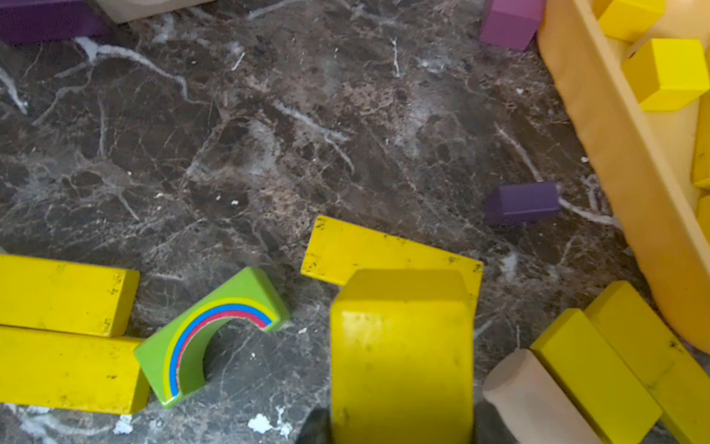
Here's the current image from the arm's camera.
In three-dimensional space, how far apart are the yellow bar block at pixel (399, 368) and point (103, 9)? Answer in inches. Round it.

10

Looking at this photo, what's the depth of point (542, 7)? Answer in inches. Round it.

9

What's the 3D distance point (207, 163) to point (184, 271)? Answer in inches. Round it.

2

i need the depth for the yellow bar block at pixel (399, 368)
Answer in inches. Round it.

3

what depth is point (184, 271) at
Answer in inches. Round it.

9

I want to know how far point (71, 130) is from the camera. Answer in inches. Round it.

10

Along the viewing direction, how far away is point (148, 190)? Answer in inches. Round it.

9

